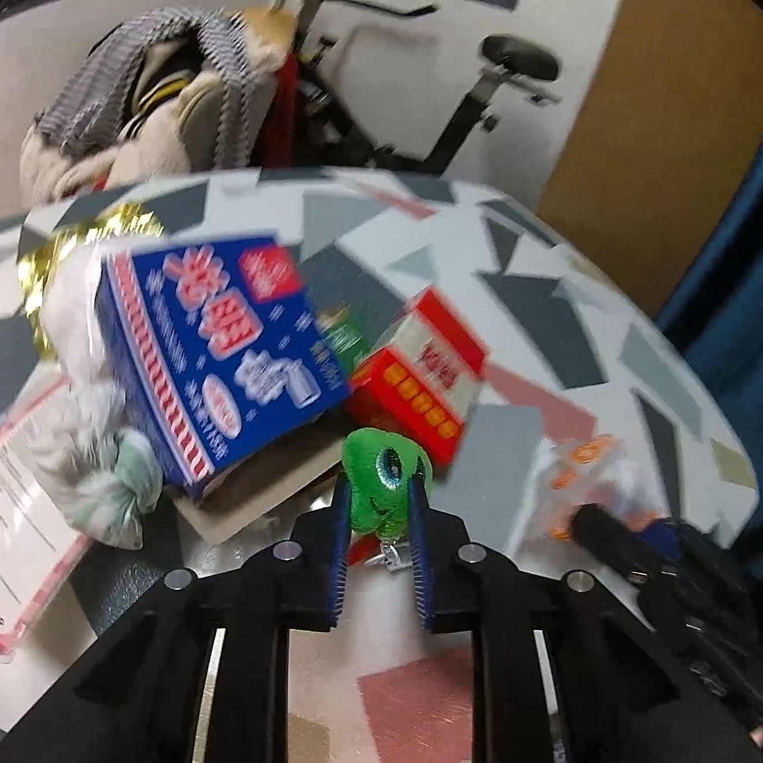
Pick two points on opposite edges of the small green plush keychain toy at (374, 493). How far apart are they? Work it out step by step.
True size ~ 3.8 cm
Edge pixels: (359, 532), (399, 435)
Apparent size = sqrt((399 - 359)**2 + (532 - 435)**2) = 105 px
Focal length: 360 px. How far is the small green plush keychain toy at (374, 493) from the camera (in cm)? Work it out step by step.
Distance = focal length * true size / apparent size = 360 * 3.8 / 105 = 13.0 cm
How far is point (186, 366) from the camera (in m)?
0.11
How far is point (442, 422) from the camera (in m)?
0.17
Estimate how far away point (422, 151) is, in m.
1.02
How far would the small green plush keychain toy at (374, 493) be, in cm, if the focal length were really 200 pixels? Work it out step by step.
Distance = focal length * true size / apparent size = 200 * 3.8 / 105 = 7.2 cm
